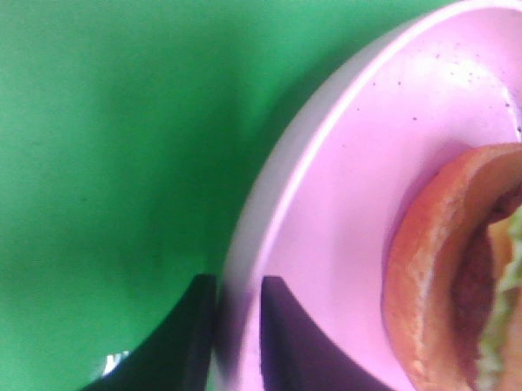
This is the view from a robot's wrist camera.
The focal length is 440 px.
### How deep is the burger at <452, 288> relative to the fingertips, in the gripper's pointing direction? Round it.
2 cm

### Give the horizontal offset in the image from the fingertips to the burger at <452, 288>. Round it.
right: 7 cm

